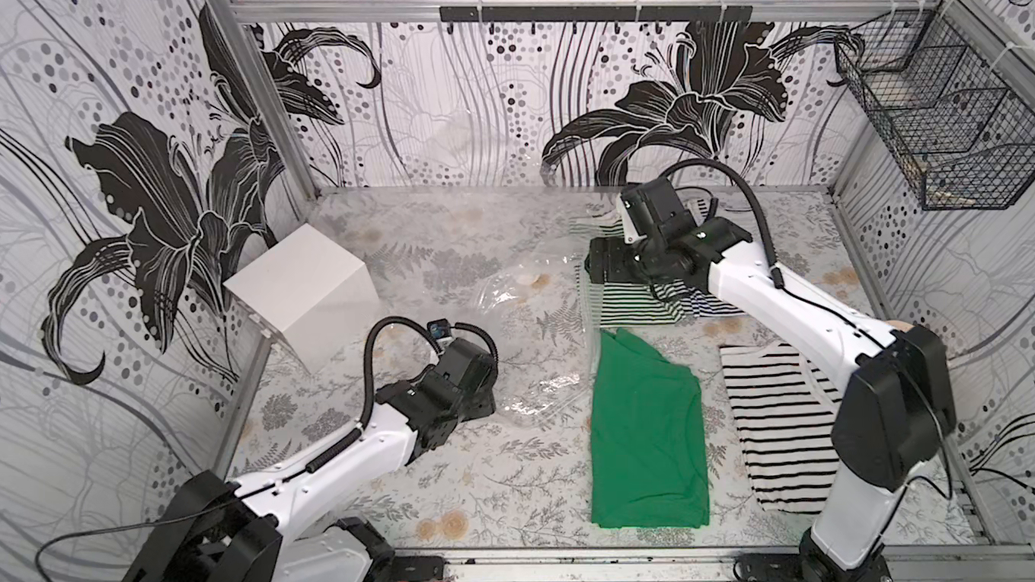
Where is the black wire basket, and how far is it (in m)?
(959, 103), 0.918 m
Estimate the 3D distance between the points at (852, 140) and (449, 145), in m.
0.854
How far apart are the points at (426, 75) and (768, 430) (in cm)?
86.7
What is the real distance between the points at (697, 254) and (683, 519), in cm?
42.1
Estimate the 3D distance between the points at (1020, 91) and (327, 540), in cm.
105.0
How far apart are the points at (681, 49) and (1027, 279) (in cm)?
64.2
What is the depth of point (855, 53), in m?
1.023
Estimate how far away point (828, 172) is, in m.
1.245
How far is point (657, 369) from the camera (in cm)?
93.4
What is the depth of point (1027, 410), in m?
0.791
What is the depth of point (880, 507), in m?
0.547
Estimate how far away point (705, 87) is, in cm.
108.4
